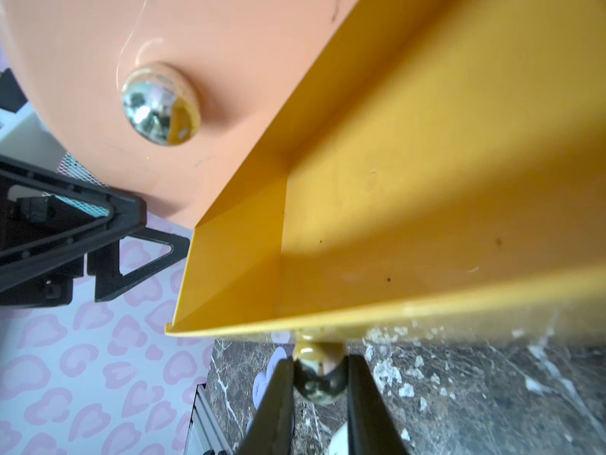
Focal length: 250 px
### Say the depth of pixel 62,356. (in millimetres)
522

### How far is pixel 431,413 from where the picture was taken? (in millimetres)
191

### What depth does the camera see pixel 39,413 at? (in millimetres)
501

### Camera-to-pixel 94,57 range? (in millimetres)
87

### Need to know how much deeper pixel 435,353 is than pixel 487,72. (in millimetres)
97

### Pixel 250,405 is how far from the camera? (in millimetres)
416

